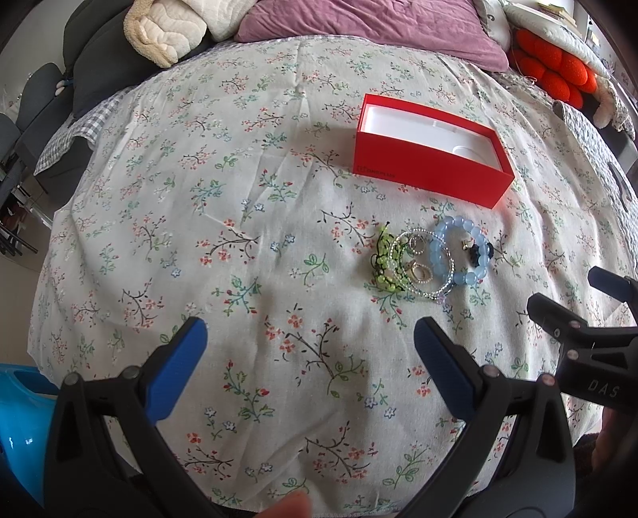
Compute the depth of the spot at (410, 336) in camera coordinates. No need to be exact. Answer: Around 172mm
Which is more close to camera, the spot at (431, 117) or the spot at (148, 79)? Answer: The spot at (431, 117)
depth of the spot at (275, 351)
No need to be exact. Answer: Around 171mm
